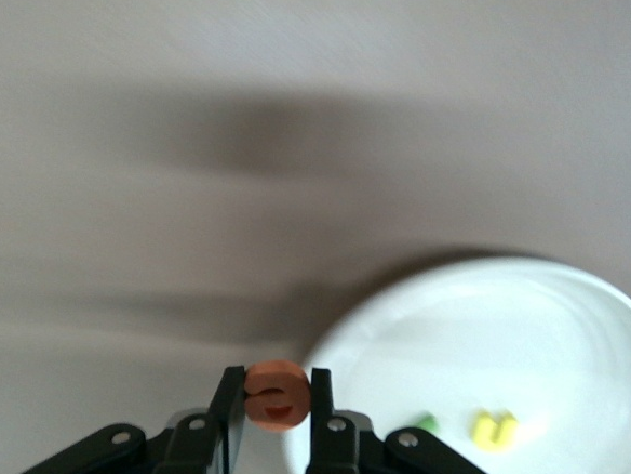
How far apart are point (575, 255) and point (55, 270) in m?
0.262

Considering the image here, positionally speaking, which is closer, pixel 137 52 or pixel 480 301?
pixel 137 52

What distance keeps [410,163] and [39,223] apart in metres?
0.178

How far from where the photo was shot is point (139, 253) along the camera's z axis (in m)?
0.203

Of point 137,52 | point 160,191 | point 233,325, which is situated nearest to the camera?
point 137,52

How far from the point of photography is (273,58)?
17.6 centimetres

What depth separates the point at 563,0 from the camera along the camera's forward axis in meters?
0.173

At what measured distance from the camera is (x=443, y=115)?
7.35 inches

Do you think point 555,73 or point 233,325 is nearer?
point 555,73

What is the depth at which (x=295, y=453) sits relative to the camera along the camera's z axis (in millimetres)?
219

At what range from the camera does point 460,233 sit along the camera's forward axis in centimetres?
20.6

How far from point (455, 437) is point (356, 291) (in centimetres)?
11.3

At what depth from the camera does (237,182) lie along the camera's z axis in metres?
0.193

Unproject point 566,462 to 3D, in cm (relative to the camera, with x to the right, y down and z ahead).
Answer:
(14.8, 13.3, 24.6)

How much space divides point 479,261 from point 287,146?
11.1 centimetres

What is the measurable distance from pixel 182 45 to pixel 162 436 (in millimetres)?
148

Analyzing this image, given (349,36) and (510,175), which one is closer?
(349,36)

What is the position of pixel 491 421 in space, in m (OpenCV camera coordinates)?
(0.100, 0.105, 0.238)

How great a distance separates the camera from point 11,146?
184mm

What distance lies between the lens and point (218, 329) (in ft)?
0.720

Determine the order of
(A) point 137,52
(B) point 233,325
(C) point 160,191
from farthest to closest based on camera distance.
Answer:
(B) point 233,325
(C) point 160,191
(A) point 137,52

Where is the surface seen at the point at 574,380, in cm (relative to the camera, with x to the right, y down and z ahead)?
(14.4, 8.0, 23.3)

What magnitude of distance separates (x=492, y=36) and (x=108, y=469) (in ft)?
0.665
